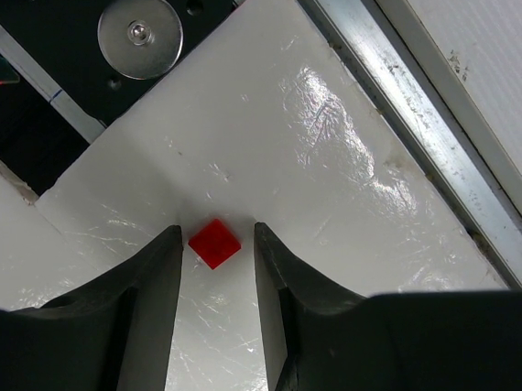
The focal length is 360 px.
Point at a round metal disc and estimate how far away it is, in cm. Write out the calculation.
Position in the image: (140, 21)
Edge pixels: (109, 4), (171, 66)
Size in the image = √((171 − 109)² + (66 − 4)²) = 88 px
Actual size ≈ 3.0 cm
Distance = focal length × actual size ÷ size in the image = 360 × 3.0 ÷ 88 = 12.3 cm
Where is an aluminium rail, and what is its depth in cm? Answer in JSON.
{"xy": [394, 81], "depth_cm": 16.6}
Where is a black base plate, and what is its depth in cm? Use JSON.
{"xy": [73, 55], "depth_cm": 12.9}
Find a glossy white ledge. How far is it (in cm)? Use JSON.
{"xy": [302, 173], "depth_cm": 15.1}
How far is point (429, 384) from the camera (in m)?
0.029
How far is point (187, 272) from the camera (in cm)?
15.9
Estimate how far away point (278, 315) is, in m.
0.068
